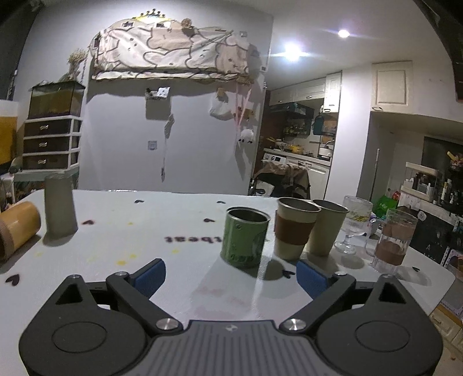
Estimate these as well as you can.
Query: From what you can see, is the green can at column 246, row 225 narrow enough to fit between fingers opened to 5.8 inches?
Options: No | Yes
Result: Yes
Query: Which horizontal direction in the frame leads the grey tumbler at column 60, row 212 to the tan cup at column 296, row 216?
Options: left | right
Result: right
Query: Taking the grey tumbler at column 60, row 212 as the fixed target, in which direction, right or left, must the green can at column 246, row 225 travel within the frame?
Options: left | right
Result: left
